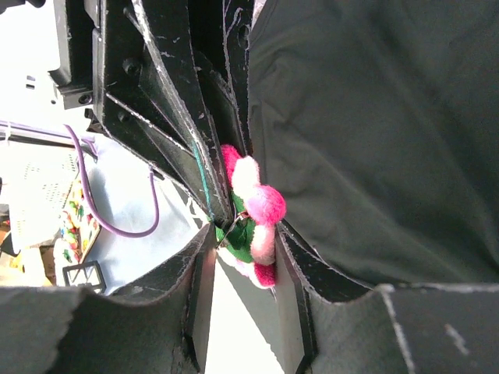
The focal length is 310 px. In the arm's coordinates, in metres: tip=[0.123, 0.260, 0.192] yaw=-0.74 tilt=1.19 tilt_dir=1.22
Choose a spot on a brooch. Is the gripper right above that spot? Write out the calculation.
Brooch: at (257, 206)
Going straight down, the gripper lands at: (244, 230)
Offset right in the image ≈ 0.024 m
Offset up in the image ≈ 0.008 m
Image right, in the arm's axes = (cos(yaw), sin(yaw)) = (cos(-0.74), sin(-0.74)) = (0.738, -0.674)
Image up, in the arm's axes = (-sin(yaw), cos(yaw)) = (0.674, 0.738)
Move = offset right × image right + offset up × image up = 0.024 × (0.738, -0.674) + 0.008 × (0.674, 0.738) = (0.023, -0.010) m
Target = tip + move = (0.123, 0.260) + (0.023, -0.010) = (0.146, 0.250) m
Length of the move = √(0.023² + (-0.010)²) = 0.025 m
Lined up (within 0.02 m)? 0.025 ≥ 0.02, so no
